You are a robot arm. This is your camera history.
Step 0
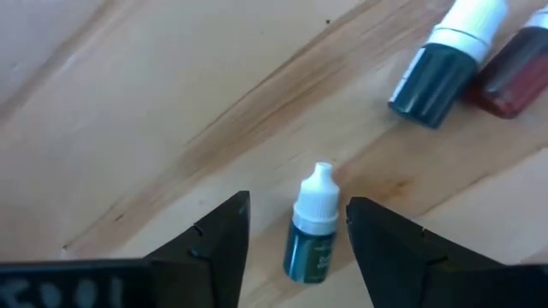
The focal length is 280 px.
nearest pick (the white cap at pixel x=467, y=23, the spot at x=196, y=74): the white cap at pixel x=467, y=23
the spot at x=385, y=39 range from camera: 9.8cm
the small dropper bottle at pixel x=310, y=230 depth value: 10.5cm
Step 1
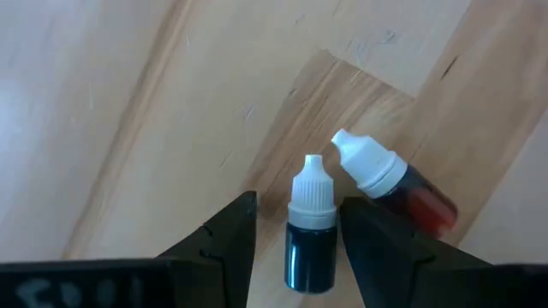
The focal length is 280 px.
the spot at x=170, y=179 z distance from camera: 11.5cm
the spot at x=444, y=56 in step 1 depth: 10.2cm
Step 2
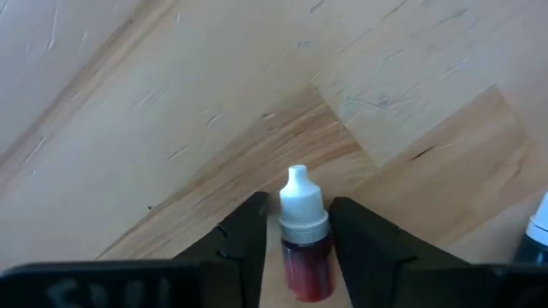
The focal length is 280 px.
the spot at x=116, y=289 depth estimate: 3.5cm
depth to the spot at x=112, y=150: 10.6cm
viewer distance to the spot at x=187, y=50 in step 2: 9.6cm
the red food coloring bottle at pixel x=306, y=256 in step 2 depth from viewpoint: 9.5cm
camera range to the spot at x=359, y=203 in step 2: 10.5cm
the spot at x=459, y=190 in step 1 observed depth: 10.6cm
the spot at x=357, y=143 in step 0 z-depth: 11.1cm
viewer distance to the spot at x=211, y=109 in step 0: 11.0cm
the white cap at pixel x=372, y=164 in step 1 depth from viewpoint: 9.5cm
